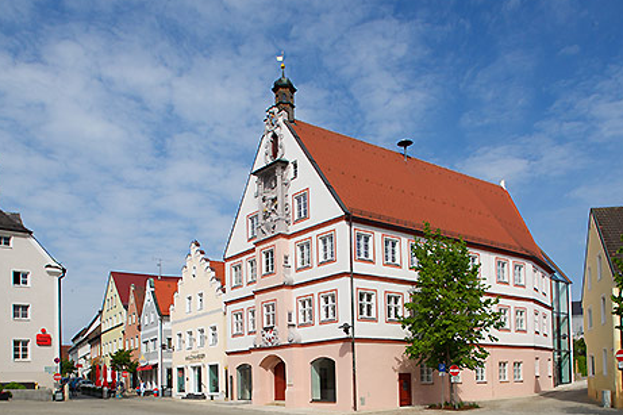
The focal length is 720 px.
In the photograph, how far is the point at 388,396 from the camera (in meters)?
35.4

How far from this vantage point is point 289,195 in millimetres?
39955

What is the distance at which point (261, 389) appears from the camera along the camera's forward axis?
40.3m

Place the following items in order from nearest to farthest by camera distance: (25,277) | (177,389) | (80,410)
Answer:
(80,410), (25,277), (177,389)

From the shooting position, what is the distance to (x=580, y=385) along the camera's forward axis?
177 feet

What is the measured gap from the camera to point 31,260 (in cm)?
4719

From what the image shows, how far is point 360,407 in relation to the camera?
3401cm

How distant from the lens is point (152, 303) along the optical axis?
63.8 m

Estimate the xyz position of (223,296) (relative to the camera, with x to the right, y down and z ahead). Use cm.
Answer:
(-592, 601, 4861)

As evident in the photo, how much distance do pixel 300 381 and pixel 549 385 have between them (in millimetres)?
21451

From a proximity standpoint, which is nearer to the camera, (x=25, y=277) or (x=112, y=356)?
(x=25, y=277)

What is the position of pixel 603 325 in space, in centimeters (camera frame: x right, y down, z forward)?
(1473, 594, 3669)

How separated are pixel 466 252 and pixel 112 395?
3137cm

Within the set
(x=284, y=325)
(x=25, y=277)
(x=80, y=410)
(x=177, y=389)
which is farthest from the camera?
(x=177, y=389)

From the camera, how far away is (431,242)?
35118 mm

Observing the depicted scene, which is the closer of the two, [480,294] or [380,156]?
[480,294]

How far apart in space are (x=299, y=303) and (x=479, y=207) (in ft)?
54.4

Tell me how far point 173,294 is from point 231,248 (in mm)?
19390

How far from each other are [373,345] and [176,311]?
25.6 m

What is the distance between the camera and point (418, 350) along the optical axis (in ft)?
108

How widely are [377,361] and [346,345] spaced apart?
6.64 ft

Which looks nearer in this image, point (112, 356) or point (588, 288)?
point (588, 288)

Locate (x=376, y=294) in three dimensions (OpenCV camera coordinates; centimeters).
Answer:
(325, 433, 3624)
